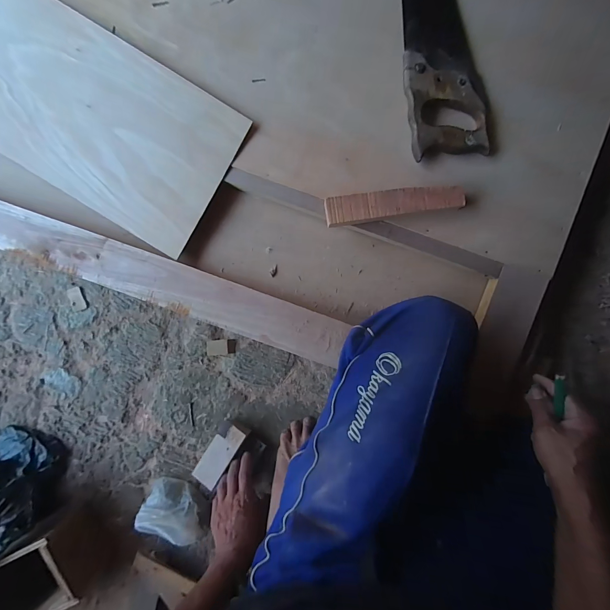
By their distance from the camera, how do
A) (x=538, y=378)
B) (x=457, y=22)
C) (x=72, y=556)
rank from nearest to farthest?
(x=538, y=378) → (x=457, y=22) → (x=72, y=556)

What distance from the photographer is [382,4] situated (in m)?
0.50

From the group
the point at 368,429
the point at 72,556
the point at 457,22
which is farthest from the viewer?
the point at 72,556

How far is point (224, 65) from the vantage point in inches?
20.15

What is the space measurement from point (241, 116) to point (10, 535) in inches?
31.85

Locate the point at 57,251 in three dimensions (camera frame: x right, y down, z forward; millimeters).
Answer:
(-415, -89, 538)

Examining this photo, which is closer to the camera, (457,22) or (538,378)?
(538,378)

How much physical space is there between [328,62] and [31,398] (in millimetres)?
847

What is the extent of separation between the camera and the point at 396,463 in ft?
1.13

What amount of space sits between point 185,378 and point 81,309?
250 millimetres

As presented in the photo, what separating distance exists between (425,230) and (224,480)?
1.856ft

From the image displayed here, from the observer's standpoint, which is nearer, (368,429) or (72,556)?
(368,429)

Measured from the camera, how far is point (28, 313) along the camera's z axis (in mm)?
649

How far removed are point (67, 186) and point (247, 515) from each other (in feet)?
2.05

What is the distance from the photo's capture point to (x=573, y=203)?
0.50m

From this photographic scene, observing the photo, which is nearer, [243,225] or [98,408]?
[243,225]

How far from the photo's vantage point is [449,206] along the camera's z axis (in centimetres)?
48.3

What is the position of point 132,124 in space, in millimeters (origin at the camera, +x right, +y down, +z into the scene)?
(-278, -291, 516)

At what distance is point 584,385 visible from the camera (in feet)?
1.97

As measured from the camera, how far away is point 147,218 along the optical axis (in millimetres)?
534

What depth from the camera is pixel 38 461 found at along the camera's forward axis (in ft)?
2.08

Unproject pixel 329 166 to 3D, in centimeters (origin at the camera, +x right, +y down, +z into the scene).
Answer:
(3.9, -22.6, 52.2)

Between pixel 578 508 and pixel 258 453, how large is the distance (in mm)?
484
